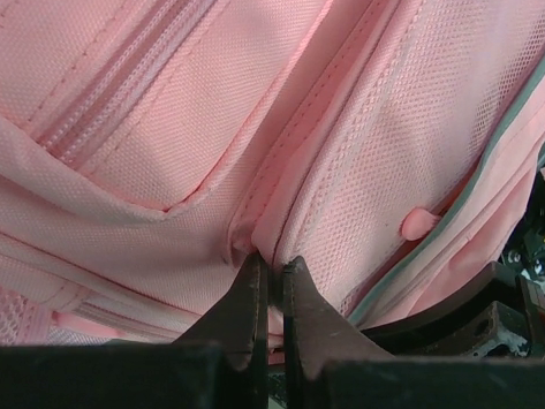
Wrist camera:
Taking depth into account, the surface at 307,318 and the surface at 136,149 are 57 mm apart.
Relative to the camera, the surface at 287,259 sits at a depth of 131 mm.
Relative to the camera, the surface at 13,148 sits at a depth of 92 mm.
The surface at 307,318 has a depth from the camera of 91 mm.
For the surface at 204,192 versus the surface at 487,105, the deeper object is the surface at 487,105.
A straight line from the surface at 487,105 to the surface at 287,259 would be 101 mm long.
